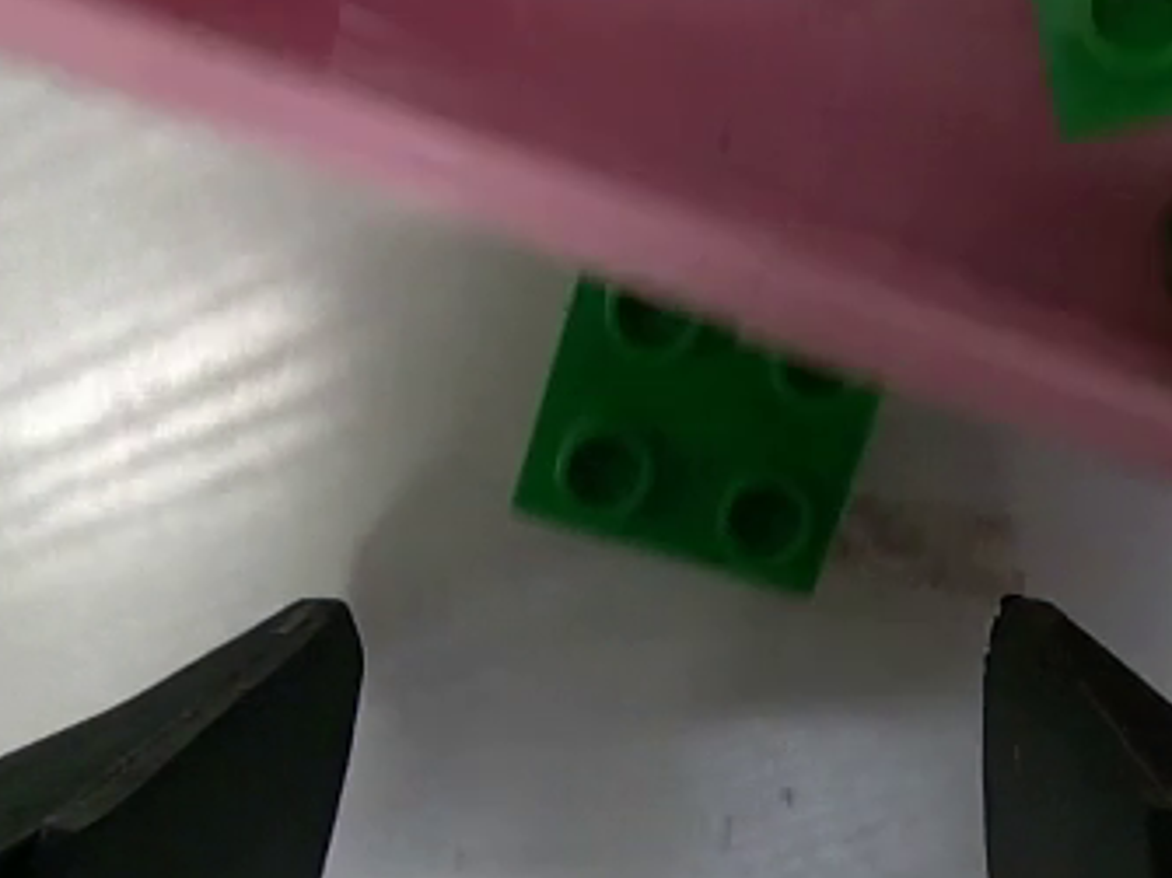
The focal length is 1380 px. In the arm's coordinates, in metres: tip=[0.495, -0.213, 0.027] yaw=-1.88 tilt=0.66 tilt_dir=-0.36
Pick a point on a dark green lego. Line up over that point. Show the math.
Dark green lego: pixel (708, 421)
Spot straight below the gripper: (620, 625)
Gap right in the image ≈ 0.008 m
Gap up in the image ≈ 0.027 m
Image right, in the arm's axes = (cos(yaw), sin(yaw)) = (cos(-1.88), sin(-1.88)) = (-0.304, -0.953)
Image up, in the arm's axes = (-sin(yaw), cos(yaw)) = (0.953, -0.304)
Move = gap right × image right + gap up × image up = 0.008 × (-0.304, -0.953) + 0.027 × (0.953, -0.304) = (0.023, -0.016) m
Target = tip + move = (0.495, -0.213) + (0.023, -0.016) = (0.518, -0.229) m
Length of the move = √(0.023² + (-0.016)²) = 0.028 m
Lined up before moving (within 0.02 m)? 0.028 ≥ 0.02, so no
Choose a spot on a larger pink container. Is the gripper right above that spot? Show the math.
Larger pink container: pixel (610, 61)
Spot straight below the gripper: (620, 625)
Gap right in the image ≈ -0.001 m
Gap up in the image ≈ 0.061 m
Image right, in the arm's axes = (cos(yaw), sin(yaw)) = (cos(-1.88), sin(-1.88)) = (-0.304, -0.953)
Image up, in the arm's axes = (-sin(yaw), cos(yaw)) = (0.953, -0.304)
Move = gap right × image right + gap up × image up = -0.001 × (-0.304, -0.953) + 0.061 × (0.953, -0.304) = (0.058, -0.018) m
Target = tip + move = (0.495, -0.213) + (0.058, -0.018) = (0.553, -0.231) m
Length of the move = √(0.058² + (-0.018)²) = 0.061 m
Lined up (within 0.02 m)? 0.061 ≥ 0.02, so no
